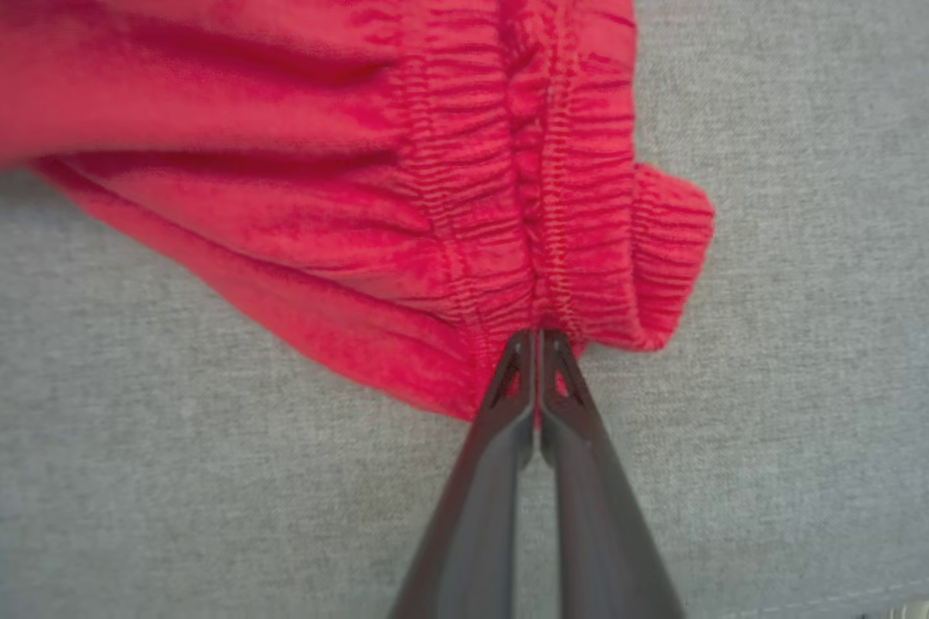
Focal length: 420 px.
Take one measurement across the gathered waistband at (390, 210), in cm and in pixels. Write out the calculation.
Physical size ≈ 14.5 cm
Edges: (85, 210), (712, 210)
Size in pixels = 712 - 85 = 627 px
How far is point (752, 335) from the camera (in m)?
0.109
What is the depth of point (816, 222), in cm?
11.1
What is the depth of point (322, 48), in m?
0.080
